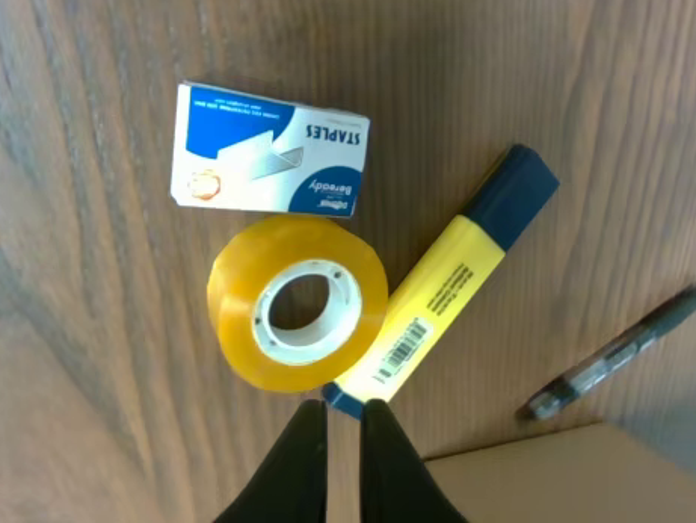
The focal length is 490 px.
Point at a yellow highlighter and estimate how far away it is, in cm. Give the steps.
Position in the image: (449, 274)
Endpoints: (341, 409), (541, 159)
Apparent size = √((541 - 341)² + (409 - 159)²) = 320 px
True size ≈ 11.4 cm
Depth = focal length × true size / apparent size = 490 × 11.4 / 320 = 17.5 cm
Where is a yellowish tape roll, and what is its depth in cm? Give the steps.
Position in the image: (292, 248)
Endpoints: (209, 303), (385, 303)
Apparent size = 385 - 209 = 176 px
True size ≈ 5.5 cm
Depth = focal length × true size / apparent size = 490 × 5.5 / 176 = 15.3 cm
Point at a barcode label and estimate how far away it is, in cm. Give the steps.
Position in the image: (418, 328)
Endpoints: (378, 379), (425, 322)
Apparent size = √((425 - 378)² + (379 - 322)²) = 74 px
True size ≈ 2.6 cm
Depth = focal length × true size / apparent size = 490 × 2.6 / 74 = 17.2 cm
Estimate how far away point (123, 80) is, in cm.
12.5
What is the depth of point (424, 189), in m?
0.174
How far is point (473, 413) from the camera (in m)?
0.227
